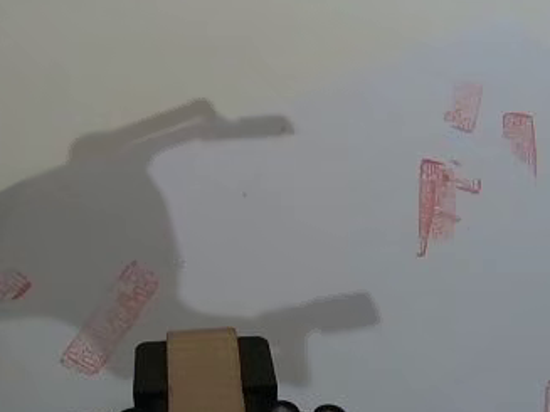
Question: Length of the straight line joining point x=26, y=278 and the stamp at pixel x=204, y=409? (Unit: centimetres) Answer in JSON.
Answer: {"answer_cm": 9.0}

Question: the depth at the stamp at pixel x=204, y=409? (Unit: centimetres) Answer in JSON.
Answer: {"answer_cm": 14.5}

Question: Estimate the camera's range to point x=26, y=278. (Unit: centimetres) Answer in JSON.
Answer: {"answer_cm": 20.4}

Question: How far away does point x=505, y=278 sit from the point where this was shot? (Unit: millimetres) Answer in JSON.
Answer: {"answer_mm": 226}

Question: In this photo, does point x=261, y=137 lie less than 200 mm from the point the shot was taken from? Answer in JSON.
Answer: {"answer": false}

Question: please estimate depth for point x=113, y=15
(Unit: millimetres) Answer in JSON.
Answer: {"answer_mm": 296}

